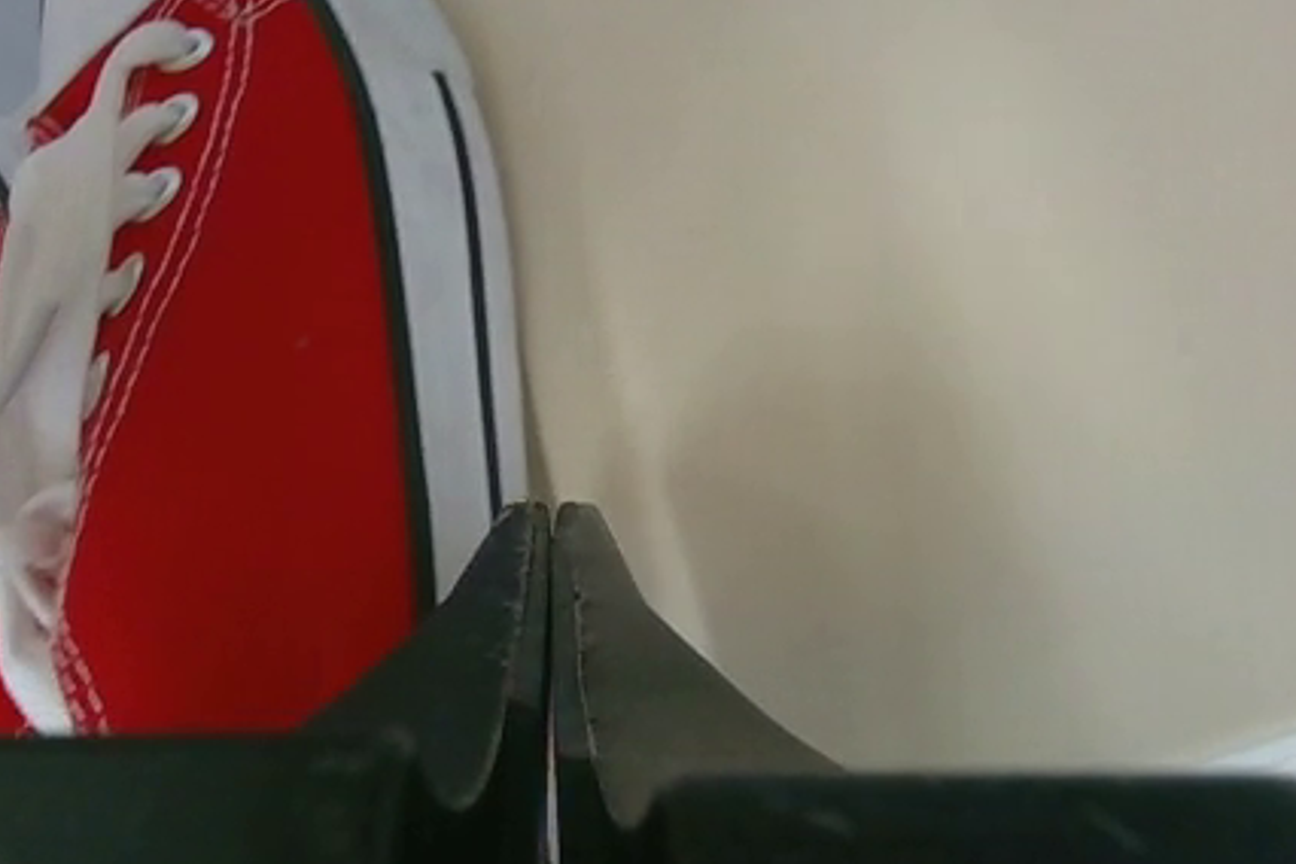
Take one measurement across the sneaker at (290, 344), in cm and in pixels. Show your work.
Real size ≈ 8.2 cm
Opposite edges: (3, 263), (518, 409)
Size in the image = √((518 − 3)² + (409 − 263)²) = 535 px
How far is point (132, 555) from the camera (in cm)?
15.8
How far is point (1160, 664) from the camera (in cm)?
12.4
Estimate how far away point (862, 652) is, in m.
0.145
